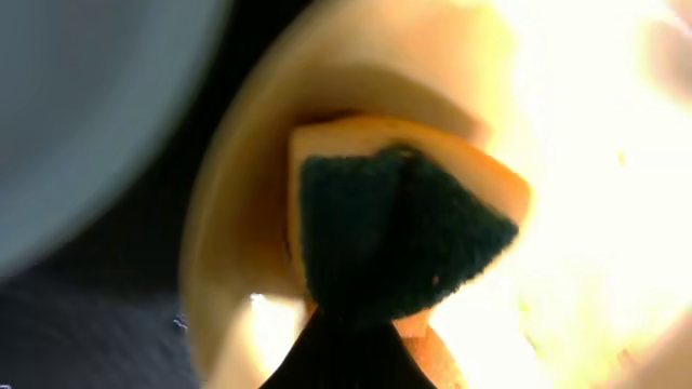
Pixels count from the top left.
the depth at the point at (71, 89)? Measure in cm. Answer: 7.8 centimetres.
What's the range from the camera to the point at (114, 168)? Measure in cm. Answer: 8.5 centimetres.
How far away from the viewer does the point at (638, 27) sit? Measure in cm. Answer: 9.6 centimetres.
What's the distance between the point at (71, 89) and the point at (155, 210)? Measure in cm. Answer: 3.3 centimetres.
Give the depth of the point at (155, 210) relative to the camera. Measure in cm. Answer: 9.1 centimetres.
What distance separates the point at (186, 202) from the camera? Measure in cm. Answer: 9.1 centimetres.
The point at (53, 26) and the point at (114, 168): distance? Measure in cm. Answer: 3.2 centimetres.
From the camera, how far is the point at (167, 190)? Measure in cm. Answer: 9.0 centimetres.
